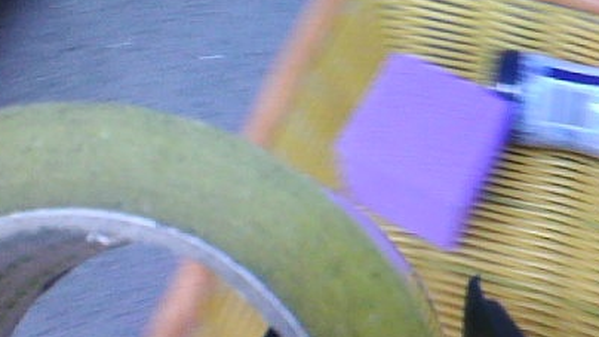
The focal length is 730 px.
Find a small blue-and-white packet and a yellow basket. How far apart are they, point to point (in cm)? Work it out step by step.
Small blue-and-white packet: at (581, 107), depth ≈ 36.2 cm
Yellow basket: at (338, 18), depth ≈ 36.0 cm
Offset across the image ≈ 12.8 cm
Depth offset = 36.2 - 36.0 = 0.2 cm
Distance = √(offset across the image² + depth offset²) = √(12.8² + 0.2²) = 12.8 cm
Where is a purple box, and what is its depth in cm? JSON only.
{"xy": [418, 141], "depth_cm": 32.8}
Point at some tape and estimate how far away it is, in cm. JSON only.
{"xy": [205, 210], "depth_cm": 9.9}
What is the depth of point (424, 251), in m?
0.37
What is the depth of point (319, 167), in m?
0.35
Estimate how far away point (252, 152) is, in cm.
10.2
